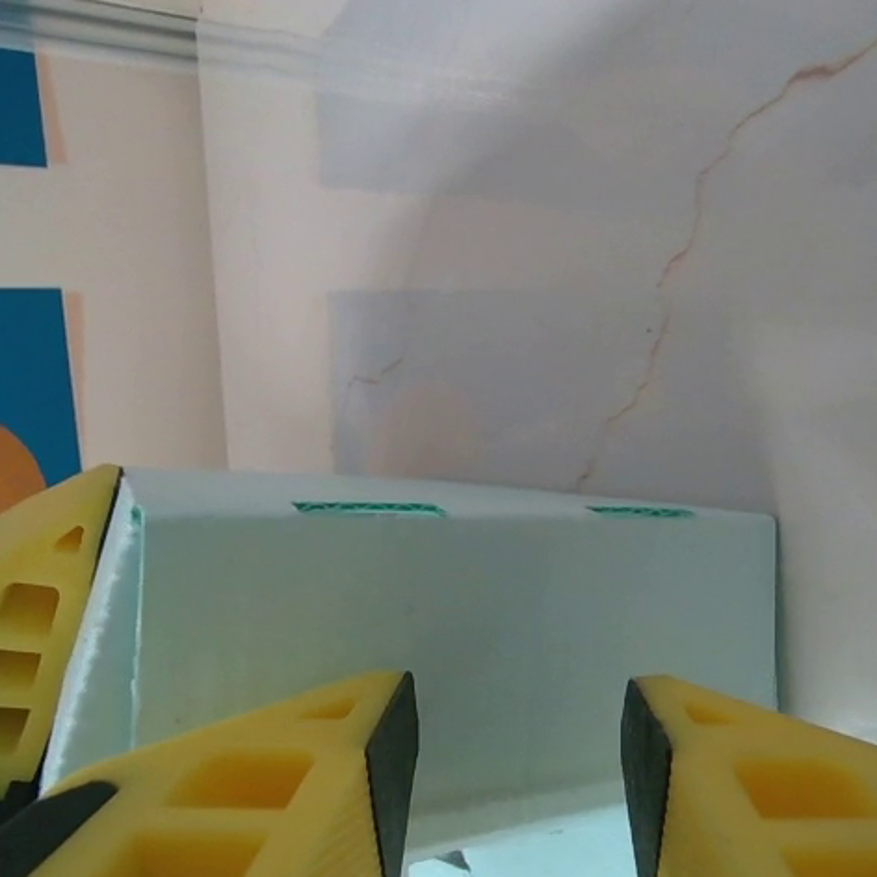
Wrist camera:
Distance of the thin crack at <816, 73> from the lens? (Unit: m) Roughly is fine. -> 0.11 metres
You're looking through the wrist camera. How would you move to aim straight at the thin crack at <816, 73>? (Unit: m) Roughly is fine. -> right: 0.05 metres / up: 0.07 metres
